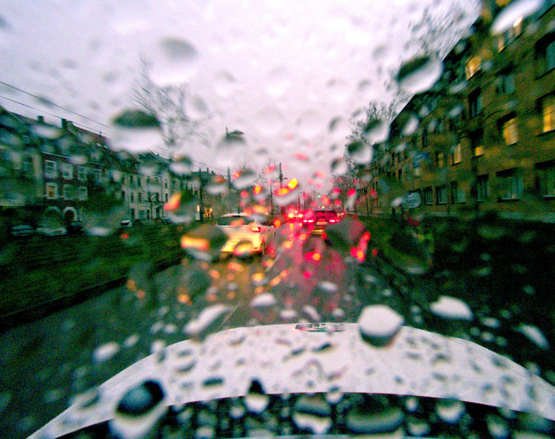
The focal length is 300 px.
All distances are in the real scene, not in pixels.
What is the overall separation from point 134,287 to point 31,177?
156 feet

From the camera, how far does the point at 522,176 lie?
55.9 ft

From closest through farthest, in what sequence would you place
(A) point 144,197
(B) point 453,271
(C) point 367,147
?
1. (B) point 453,271
2. (C) point 367,147
3. (A) point 144,197

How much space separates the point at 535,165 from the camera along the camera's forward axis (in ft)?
50.7

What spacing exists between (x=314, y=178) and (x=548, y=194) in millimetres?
13774

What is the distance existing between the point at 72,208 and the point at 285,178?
33.0 meters

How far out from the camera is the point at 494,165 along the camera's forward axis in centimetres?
1947

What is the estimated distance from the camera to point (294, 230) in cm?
1302

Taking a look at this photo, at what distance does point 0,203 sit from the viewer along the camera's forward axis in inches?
1553

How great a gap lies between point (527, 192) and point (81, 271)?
21531 mm

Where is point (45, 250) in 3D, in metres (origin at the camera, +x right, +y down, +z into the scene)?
(-11.56, 1.53, 17.11)

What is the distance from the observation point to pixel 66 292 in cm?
613

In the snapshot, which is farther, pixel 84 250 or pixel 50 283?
pixel 84 250

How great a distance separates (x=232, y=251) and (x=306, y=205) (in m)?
4.79

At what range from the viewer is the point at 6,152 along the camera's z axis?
40.5 m

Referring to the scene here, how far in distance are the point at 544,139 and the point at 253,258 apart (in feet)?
56.2

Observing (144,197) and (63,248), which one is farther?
(144,197)

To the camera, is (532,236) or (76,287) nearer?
(76,287)

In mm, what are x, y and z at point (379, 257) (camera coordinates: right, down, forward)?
(2986, 1083, 8421)

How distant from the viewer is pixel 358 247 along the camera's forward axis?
41.0 ft

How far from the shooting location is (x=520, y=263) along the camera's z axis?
20.8 feet

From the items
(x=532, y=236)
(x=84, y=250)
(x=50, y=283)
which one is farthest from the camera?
(x=84, y=250)

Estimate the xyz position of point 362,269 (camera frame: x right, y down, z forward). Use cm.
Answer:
(223, 128, 760)
